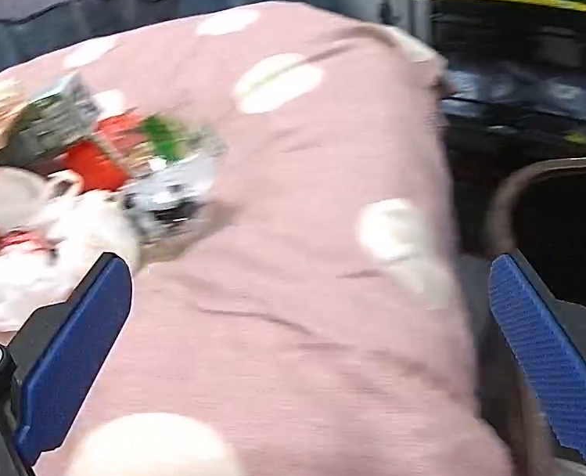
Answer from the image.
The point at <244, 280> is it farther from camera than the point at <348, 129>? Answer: no
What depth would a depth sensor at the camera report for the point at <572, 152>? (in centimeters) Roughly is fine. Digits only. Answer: 68
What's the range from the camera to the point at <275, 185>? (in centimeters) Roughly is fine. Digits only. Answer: 30
